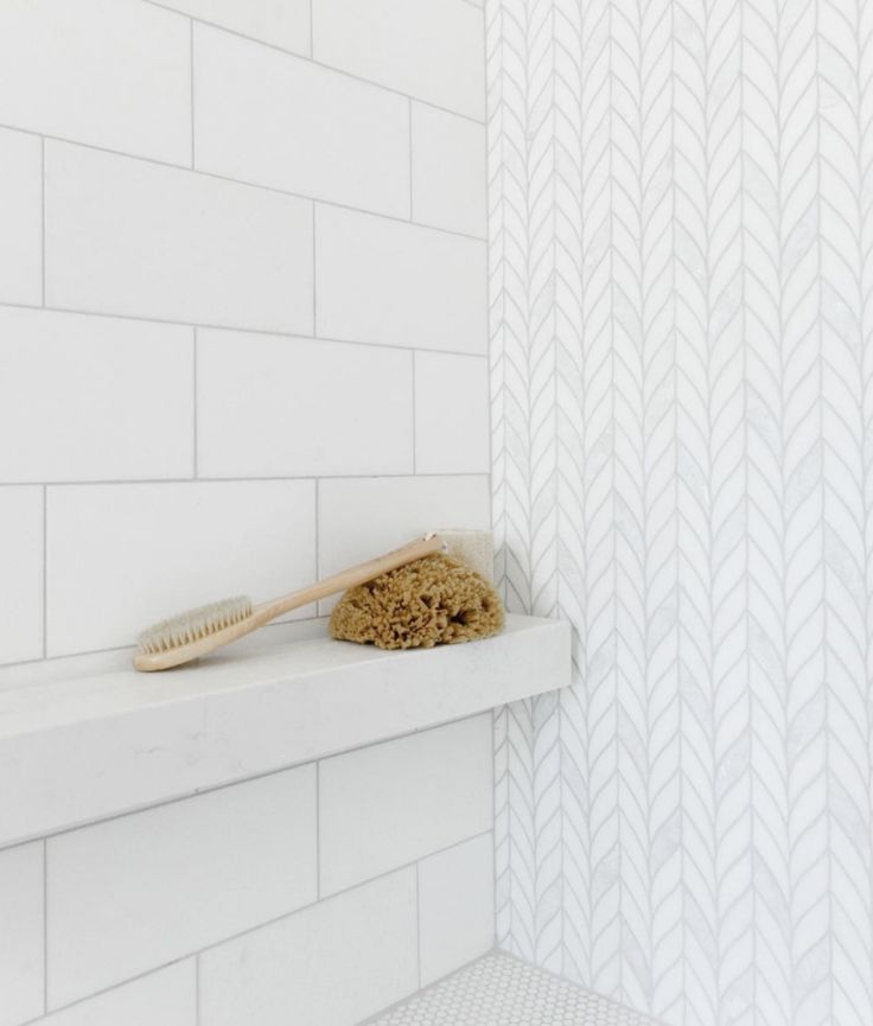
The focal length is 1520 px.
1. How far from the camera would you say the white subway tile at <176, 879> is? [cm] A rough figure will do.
It's about 156 centimeters away.
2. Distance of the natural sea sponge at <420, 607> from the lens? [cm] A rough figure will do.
Approximately 162 centimeters.
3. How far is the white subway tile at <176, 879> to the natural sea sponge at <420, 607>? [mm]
Approximately 377 millimeters.
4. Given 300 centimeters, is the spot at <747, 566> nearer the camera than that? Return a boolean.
true
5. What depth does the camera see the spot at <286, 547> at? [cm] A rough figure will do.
Depth: 167 centimeters.
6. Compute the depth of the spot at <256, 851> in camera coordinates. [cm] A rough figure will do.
The camera is 162 centimeters from the spot at <256, 851>.
